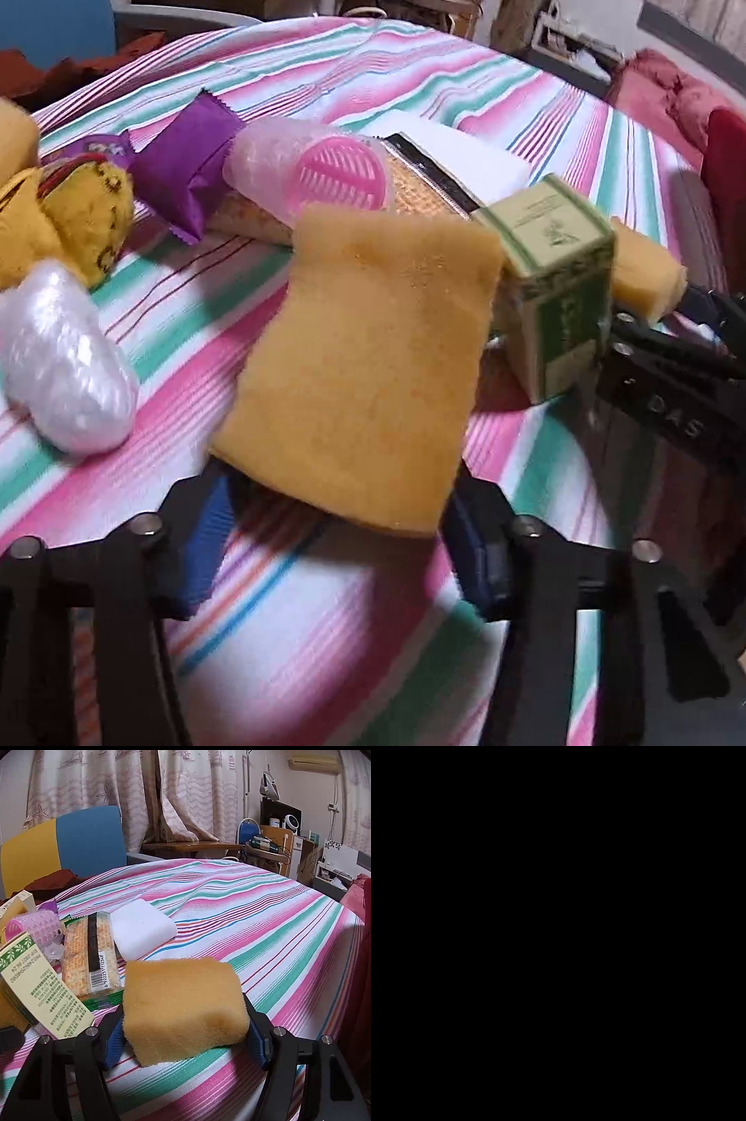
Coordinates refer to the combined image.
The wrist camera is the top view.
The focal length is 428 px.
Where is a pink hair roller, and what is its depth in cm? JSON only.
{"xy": [324, 177], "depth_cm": 13.4}
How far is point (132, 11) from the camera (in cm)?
60.4
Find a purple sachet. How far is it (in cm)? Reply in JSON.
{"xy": [192, 164], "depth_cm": 15.3}
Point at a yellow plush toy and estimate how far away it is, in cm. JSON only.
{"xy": [67, 226], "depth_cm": 13.7}
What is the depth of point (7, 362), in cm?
10.4
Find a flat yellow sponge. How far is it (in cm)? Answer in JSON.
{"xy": [369, 358], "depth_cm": 9.7}
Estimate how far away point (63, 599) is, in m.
0.06
